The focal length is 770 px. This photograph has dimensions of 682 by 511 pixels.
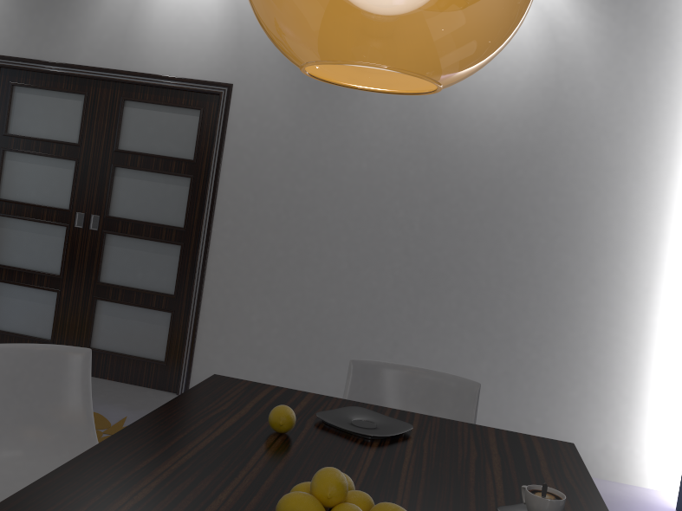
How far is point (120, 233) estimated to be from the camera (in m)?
5.09

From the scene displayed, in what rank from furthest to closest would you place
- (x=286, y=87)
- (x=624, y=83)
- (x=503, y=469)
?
(x=286, y=87) → (x=624, y=83) → (x=503, y=469)

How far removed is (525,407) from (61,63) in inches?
147

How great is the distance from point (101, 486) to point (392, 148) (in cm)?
359

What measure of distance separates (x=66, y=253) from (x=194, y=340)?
1.08m

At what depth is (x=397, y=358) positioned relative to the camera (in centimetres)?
482

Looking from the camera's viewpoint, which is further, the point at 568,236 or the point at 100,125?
the point at 100,125

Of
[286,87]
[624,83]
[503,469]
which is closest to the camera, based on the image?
[503,469]

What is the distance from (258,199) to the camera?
16.2 ft

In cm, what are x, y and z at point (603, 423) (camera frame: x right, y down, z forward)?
(156, 100, 465)

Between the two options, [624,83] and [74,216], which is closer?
[624,83]

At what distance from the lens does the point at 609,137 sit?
15.0ft

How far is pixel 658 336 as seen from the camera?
4580 millimetres

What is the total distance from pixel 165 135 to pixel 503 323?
2.49 metres

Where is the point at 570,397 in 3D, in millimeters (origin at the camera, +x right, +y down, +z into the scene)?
(1378, 854, 4672)

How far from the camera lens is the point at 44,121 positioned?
5.17m

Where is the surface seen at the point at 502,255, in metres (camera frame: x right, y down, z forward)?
(0.98, 0.00, 4.70)

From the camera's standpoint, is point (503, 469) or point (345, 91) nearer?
point (503, 469)

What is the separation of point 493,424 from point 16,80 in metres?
3.88

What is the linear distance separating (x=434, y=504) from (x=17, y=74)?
463cm

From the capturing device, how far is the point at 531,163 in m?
4.65

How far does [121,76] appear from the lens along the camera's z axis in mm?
5025

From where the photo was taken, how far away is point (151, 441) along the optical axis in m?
1.75
